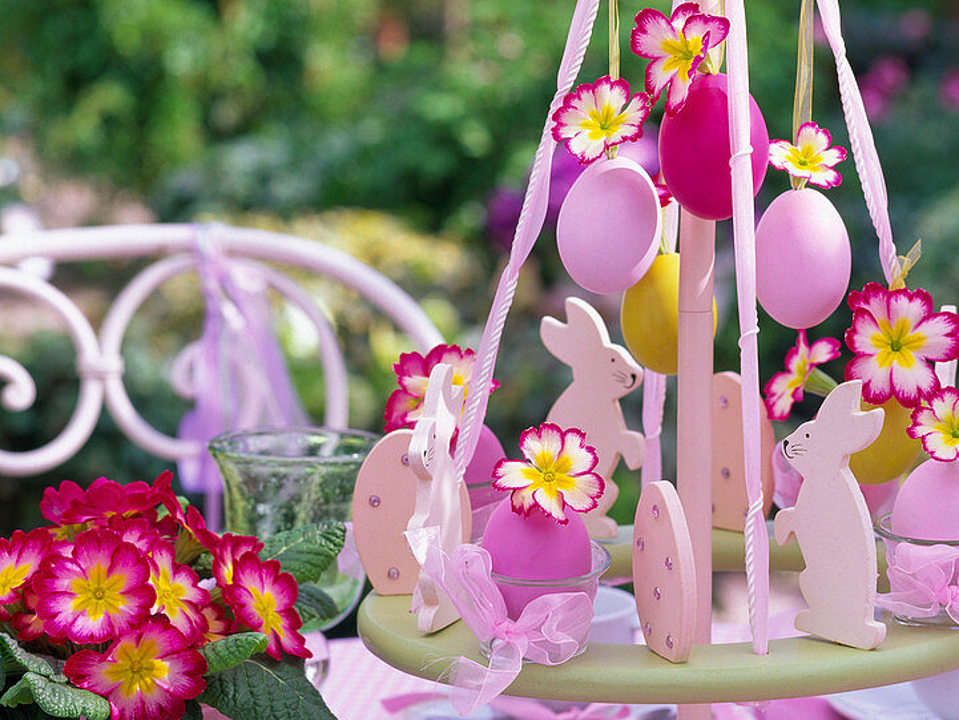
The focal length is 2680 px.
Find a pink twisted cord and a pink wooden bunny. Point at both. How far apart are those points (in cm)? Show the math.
Pink twisted cord: pixel (741, 186), depth: about 114.8 cm
Pink wooden bunny: pixel (436, 493), depth: about 118.2 cm
Difference in the image plane: about 18.8 cm
Depth difference = 118.2 - 114.8 = 3.4 cm
Distance = sqrt(difference in the image plane^2 + depth difference^2) = sqrt(18.8^2 + 3.4^2) = 19.1 cm
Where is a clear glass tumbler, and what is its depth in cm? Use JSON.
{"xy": [283, 505], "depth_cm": 137.9}
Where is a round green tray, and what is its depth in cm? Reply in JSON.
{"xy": [697, 670], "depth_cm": 112.9}
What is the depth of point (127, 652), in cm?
116.2
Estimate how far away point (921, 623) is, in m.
1.195
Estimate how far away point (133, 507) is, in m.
1.249
